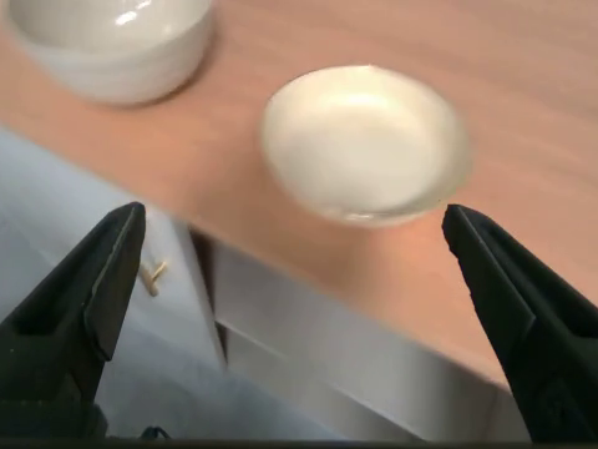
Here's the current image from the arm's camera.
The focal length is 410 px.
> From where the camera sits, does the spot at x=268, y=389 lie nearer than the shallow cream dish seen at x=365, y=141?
no
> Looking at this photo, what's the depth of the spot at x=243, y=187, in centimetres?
Around 29 cm.
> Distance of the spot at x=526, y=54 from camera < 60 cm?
yes
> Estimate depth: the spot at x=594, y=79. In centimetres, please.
Estimated at 38 cm.
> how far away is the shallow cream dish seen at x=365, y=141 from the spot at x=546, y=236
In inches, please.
5 in or so.
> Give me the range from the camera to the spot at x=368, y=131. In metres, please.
It's roughly 0.32 m from the lens.
